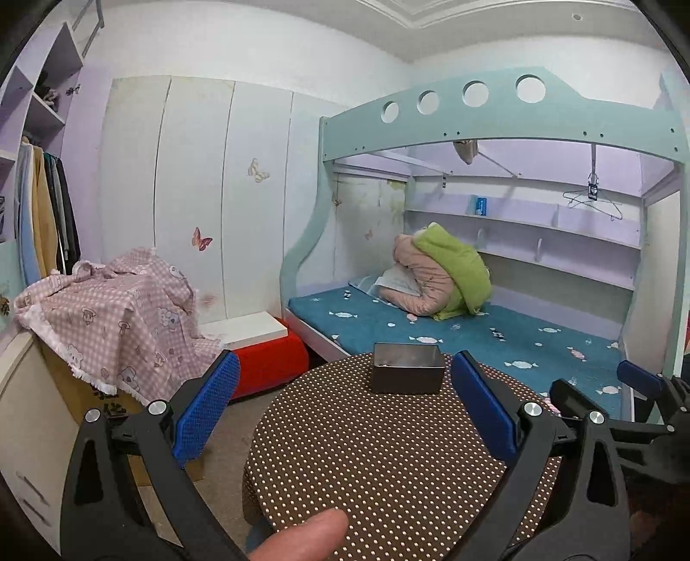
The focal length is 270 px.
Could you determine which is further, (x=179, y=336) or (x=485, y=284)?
(x=485, y=284)

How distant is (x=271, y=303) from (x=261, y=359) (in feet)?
1.485

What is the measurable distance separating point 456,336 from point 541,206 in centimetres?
105.2

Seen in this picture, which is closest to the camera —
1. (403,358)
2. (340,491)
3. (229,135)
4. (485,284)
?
(340,491)

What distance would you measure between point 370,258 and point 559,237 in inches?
57.00

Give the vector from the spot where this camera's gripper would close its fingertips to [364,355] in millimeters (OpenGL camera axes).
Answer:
(48, -157, -504)

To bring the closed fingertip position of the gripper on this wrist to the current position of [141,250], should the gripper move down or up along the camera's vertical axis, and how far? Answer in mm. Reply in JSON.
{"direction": "up", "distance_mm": 177}

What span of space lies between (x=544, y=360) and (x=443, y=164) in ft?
5.318

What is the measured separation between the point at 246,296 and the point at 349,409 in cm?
128.9

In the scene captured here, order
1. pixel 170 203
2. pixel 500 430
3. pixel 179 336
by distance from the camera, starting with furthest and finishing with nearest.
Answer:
pixel 170 203
pixel 179 336
pixel 500 430

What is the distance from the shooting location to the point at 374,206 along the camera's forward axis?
79.85 inches

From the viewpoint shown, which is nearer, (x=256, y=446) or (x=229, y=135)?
(x=256, y=446)

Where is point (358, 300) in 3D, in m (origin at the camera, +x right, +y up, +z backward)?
(0.089, -0.154, -1.773)

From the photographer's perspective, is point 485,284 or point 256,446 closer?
point 256,446

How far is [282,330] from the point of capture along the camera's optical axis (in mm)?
1415

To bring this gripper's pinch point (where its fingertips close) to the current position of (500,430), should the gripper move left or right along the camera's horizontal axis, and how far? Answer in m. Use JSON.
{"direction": "right", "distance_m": 0.052}

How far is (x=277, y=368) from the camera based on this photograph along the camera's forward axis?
139.1cm

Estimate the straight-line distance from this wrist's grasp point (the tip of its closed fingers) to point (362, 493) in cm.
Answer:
29.4

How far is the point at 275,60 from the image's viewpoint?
126.4 centimetres

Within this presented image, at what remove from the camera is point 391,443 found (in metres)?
0.363

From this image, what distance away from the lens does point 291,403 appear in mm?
455

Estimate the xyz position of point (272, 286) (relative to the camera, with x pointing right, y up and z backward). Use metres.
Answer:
(-0.468, -0.054, -1.667)

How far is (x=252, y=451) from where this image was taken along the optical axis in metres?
0.329

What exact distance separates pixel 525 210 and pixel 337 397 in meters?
1.717

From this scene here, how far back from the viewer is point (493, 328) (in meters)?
1.381

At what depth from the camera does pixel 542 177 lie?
1295 mm

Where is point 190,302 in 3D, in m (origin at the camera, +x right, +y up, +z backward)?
(-0.731, -0.115, -1.095)
